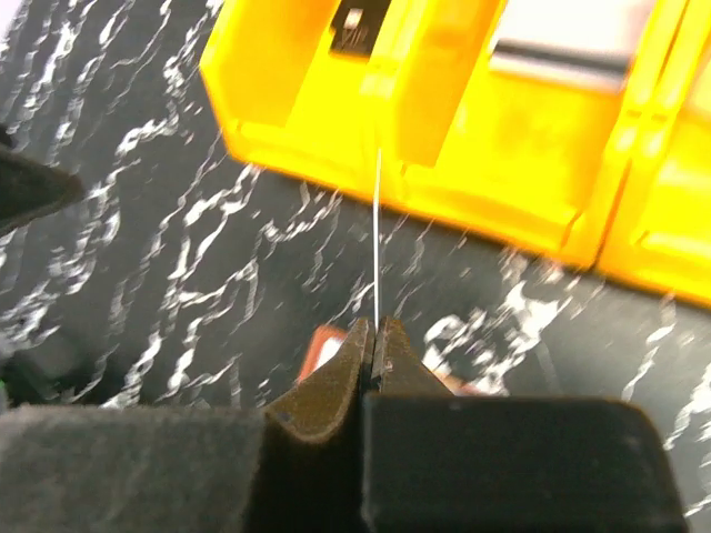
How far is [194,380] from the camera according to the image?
35.4cm

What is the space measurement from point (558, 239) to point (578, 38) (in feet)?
0.421

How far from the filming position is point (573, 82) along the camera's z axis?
26.5 centimetres

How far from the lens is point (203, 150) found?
38.9cm

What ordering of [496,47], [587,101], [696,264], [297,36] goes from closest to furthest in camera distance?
[696,264]
[587,101]
[496,47]
[297,36]

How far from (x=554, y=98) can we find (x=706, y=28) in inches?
3.83

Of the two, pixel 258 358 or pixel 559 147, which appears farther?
pixel 258 358

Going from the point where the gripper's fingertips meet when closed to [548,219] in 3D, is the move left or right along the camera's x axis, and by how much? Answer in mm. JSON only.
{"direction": "right", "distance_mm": 84}

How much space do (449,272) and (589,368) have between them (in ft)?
0.306

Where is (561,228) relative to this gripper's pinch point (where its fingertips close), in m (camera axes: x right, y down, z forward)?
(0.090, -0.037, 0.070)

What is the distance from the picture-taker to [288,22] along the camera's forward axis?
1.055ft

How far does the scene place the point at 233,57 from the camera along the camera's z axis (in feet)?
0.977

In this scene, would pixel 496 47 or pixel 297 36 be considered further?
pixel 297 36

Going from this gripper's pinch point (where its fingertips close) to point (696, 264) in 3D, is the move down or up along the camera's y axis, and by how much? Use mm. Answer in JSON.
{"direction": "up", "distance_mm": 20}

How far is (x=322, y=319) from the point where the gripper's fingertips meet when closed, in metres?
0.170

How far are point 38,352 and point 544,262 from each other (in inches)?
16.57

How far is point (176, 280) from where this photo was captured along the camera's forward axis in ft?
1.243

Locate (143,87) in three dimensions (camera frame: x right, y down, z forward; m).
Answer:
(-0.182, -0.155, 0.435)

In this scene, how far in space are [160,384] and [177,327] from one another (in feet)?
0.144

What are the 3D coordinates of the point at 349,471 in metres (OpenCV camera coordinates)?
(-0.001, 0.021, 0.050)

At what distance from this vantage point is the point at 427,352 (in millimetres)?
281

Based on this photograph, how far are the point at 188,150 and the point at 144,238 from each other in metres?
0.078

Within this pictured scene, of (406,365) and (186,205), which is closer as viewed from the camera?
(406,365)

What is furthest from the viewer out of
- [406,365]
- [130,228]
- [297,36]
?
[130,228]

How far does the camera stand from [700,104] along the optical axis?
22.9cm

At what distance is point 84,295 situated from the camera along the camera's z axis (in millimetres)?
421

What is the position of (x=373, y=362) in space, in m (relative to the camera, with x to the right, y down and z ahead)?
(0.004, 0.021, 0.104)
